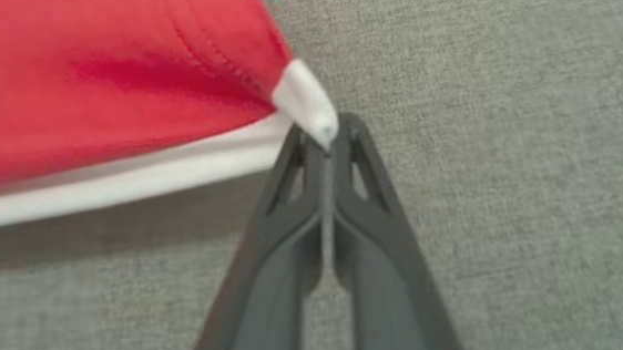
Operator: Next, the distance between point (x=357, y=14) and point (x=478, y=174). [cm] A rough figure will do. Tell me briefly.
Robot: That's roughly 6 centimetres.
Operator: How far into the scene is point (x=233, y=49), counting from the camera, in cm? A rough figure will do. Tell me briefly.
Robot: Maybe 13 centimetres.
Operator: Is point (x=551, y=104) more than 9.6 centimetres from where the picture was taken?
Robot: yep
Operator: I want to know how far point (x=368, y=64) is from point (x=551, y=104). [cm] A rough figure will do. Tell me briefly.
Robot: Best guess: 5 centimetres.
